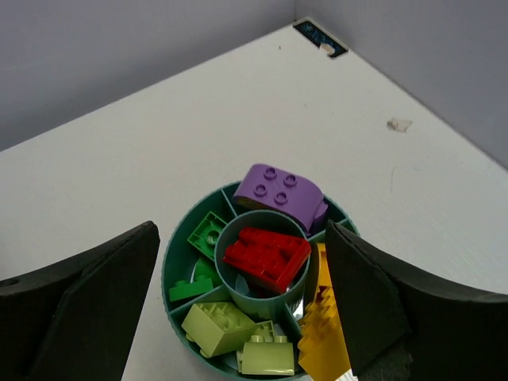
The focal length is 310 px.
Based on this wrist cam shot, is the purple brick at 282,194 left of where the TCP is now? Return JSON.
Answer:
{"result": false}
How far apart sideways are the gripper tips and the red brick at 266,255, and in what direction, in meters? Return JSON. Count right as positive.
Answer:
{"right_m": 0.014}
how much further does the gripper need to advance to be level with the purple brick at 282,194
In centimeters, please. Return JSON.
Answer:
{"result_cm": 5.7}
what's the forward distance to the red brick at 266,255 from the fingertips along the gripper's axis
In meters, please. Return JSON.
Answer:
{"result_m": 0.011}
